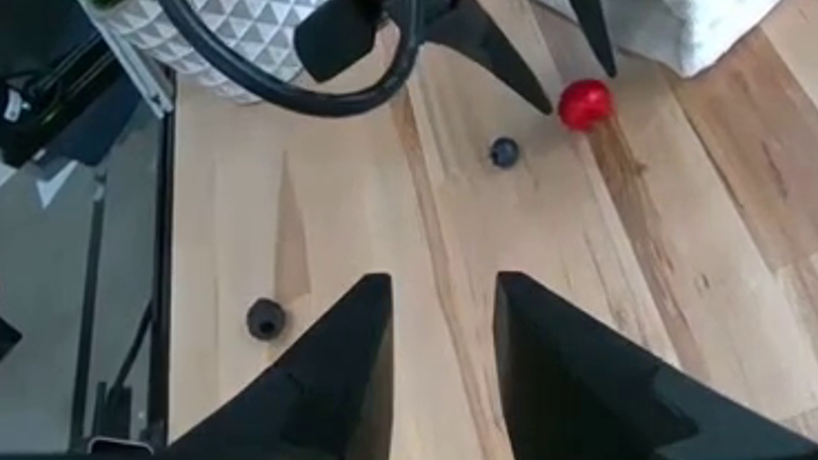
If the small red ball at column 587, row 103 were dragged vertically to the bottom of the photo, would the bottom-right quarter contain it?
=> Yes
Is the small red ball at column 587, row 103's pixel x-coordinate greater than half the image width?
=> Yes
